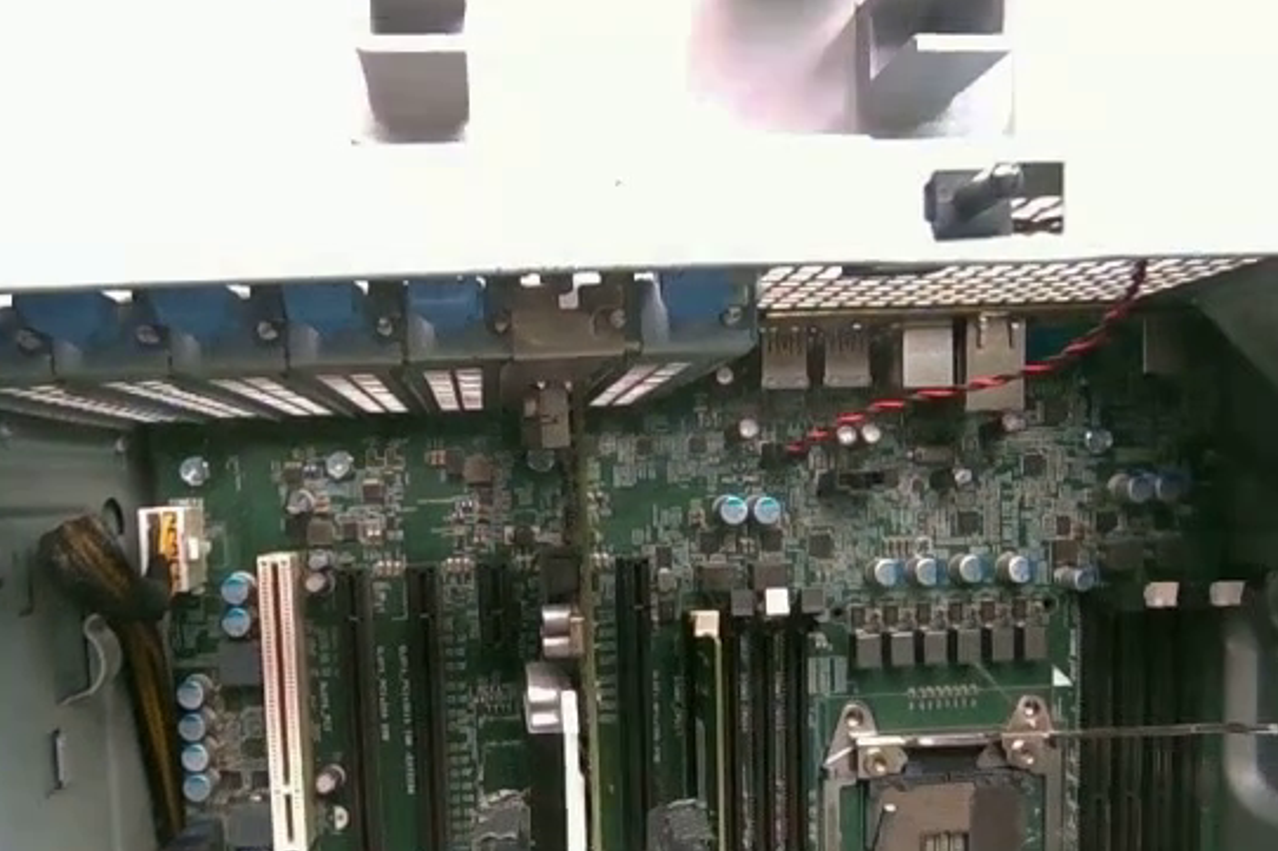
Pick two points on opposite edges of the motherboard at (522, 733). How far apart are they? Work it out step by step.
Physical span ≈ 28.5 cm
Endpoints: (184, 792), (1118, 630)
Span in pixels = sqrt((1118 - 184)^2 + (792 - 630)^2) = 948 px
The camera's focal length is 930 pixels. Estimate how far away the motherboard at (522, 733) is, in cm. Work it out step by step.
Depth = focal length * physical span / span in pixels = 930 * 28.5 / 948 = 28.0 cm
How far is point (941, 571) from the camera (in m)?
0.280
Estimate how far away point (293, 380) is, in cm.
17.9
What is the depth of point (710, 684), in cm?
25.5
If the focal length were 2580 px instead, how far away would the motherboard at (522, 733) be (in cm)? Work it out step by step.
Depth = focal length * physical span / span in pixels = 2580 * 28.5 / 948 = 77.6 cm
